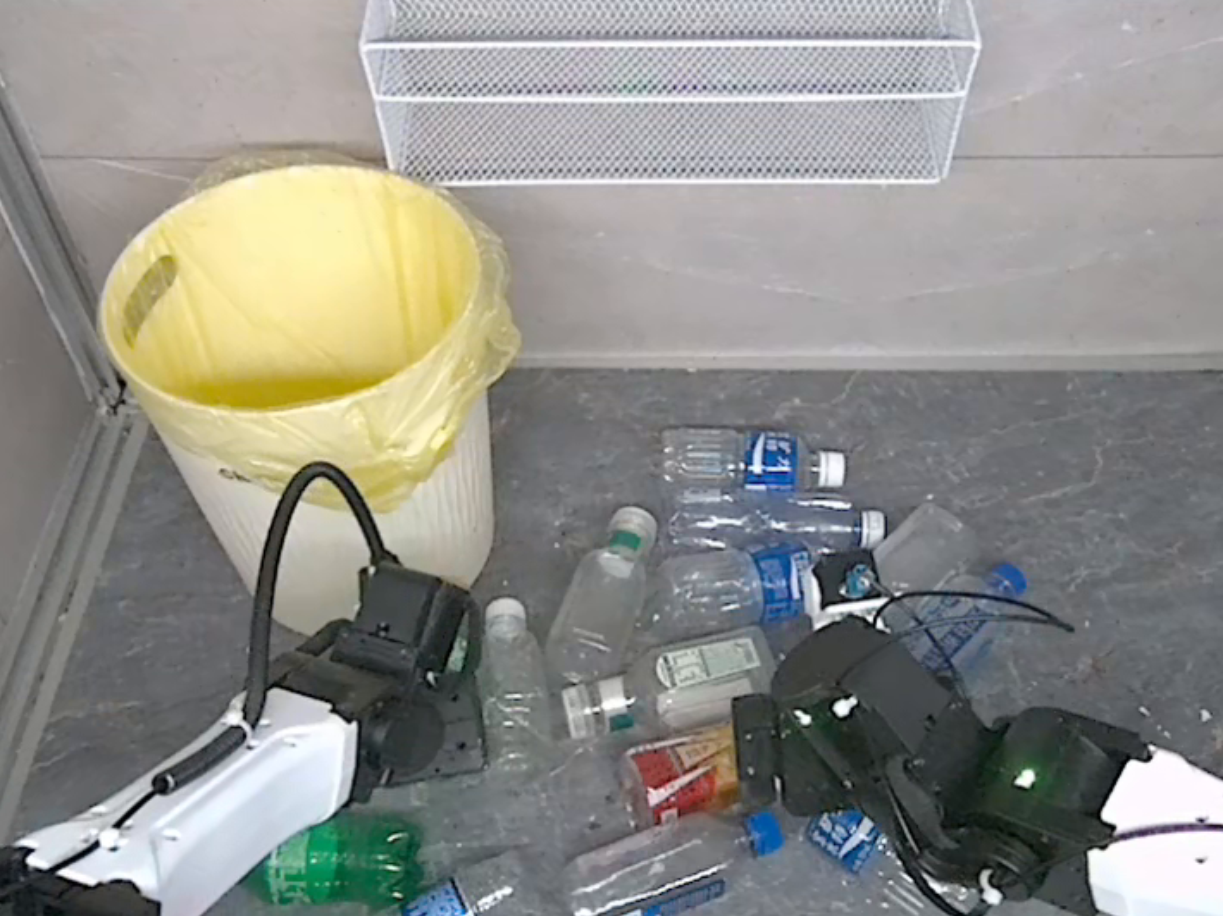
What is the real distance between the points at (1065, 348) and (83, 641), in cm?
95.2
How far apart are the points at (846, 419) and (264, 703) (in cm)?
70.7
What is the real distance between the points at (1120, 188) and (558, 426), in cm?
55.0
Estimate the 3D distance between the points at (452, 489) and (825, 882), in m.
0.397
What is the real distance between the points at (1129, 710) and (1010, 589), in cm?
13.0
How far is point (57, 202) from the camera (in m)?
1.122
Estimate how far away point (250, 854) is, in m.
0.567
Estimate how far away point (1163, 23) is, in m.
0.998
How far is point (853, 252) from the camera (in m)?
1.166
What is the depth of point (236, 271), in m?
0.958
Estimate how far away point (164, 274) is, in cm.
93.5
